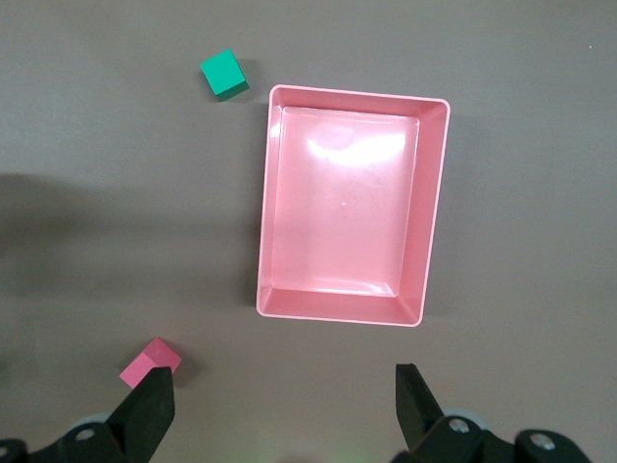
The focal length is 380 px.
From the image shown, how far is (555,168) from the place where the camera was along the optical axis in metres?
0.613

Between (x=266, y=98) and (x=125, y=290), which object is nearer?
(x=266, y=98)

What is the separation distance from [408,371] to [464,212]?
0.540 meters

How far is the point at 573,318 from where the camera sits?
2.150ft

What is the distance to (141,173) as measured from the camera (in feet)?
2.008

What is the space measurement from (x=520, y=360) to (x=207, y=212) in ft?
1.987

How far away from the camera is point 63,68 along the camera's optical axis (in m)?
0.585

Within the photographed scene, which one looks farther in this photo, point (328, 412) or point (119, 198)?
point (328, 412)

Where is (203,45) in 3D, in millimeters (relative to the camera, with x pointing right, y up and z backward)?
(-162, 287, -581)

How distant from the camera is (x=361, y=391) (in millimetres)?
677

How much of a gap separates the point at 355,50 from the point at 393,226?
28.3cm

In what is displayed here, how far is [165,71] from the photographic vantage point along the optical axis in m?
0.587

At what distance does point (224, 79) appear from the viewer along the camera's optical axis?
1.784 ft

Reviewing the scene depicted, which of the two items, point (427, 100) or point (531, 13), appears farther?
point (531, 13)

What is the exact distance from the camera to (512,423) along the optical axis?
0.689 meters

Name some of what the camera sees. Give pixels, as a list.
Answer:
- pink tray [435, 221]

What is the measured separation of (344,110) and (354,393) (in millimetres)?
489

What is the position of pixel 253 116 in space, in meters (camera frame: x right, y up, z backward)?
(-0.087, 0.181, -0.599)
